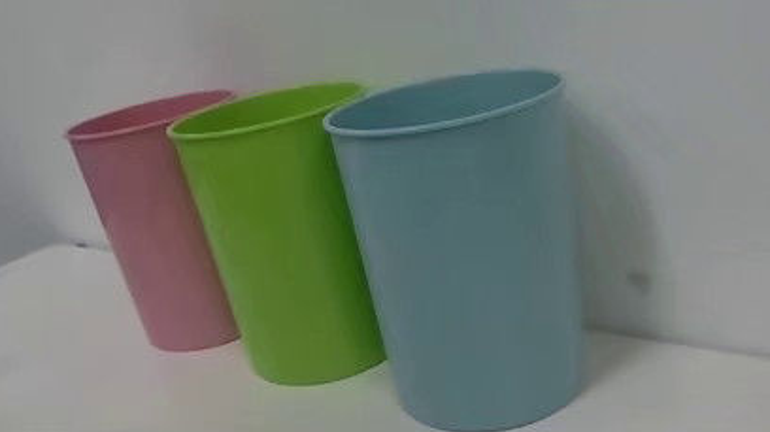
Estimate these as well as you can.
estimated width of the light blue bin near column 467, row 244 (millimeters): 147
distance from camera to the light blue bin near column 467, row 244 (millimeters): 464
length (the light blue bin near column 467, row 244) (millimeters): 266
camera-to-lime green bin near column 285, row 231 distance (millimeters): 574
distance from the pink bin near column 151, row 219 to the light blue bin near column 467, row 244 (millimeters): 344
